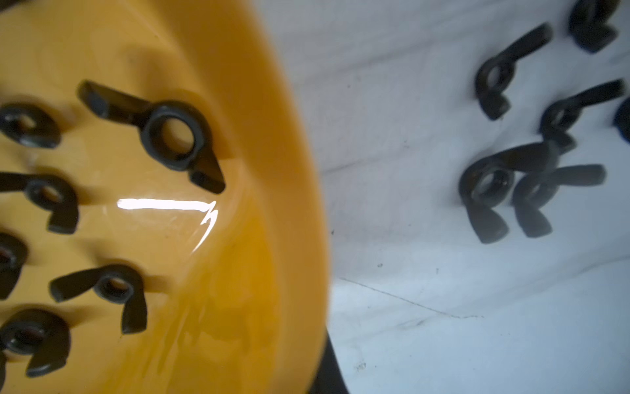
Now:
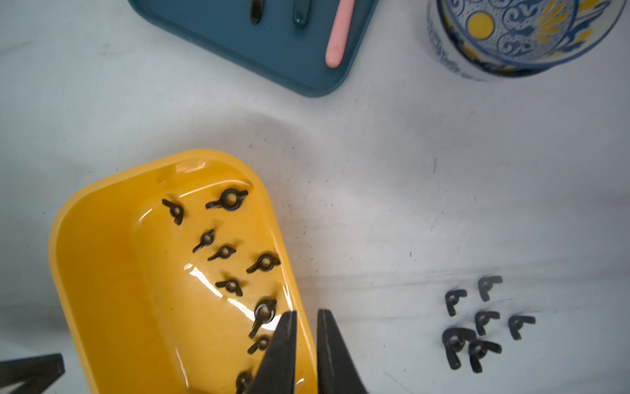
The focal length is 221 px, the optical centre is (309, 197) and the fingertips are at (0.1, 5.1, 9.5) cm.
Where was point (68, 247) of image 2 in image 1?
out of view
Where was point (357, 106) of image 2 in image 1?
out of view
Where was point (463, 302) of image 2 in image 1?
[523, 76]
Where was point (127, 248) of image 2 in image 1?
out of view
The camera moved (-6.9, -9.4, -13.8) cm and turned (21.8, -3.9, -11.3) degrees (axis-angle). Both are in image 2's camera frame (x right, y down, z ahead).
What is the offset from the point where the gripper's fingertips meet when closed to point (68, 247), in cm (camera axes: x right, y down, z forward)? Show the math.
Match in image 1: out of view, so can't triangulate
Estimated depth ≈ 16.4 cm
Right of the camera ≈ -18.0 cm
Down from the camera ≈ 3.4 cm
Offset = (right, down, depth) - fingertips = (-18.0, 3.4, 16.4) - (0.1, 5.1, 9.5) = (-18.1, -1.7, 6.9) cm
Between the fingers? no
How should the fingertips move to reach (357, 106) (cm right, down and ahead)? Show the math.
Match in image 1: out of view, so can't triangulate
Estimated depth ≈ 21.6 cm
Right of the camera ≈ 4.7 cm
Down from the camera ≈ -8.3 cm
Offset = (right, down, depth) - fingertips = (4.7, -8.3, 21.6) - (0.1, 5.1, 9.5) = (4.6, -13.4, 12.1) cm
Between the fingers? no
